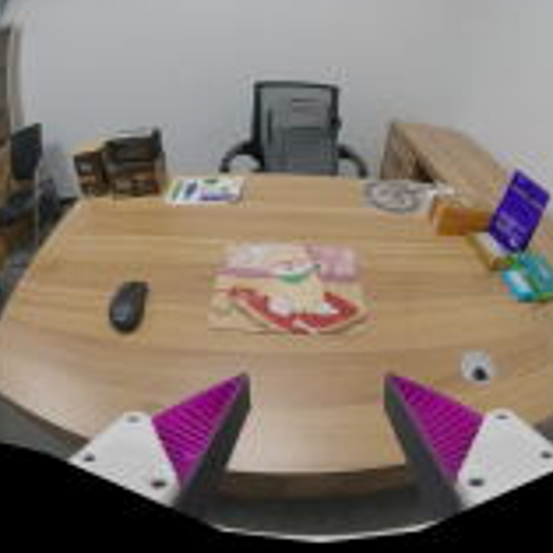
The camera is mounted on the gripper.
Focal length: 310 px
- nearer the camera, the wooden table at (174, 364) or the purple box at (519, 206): the wooden table
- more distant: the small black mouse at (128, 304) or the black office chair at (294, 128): the black office chair
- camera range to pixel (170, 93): 158 centimeters
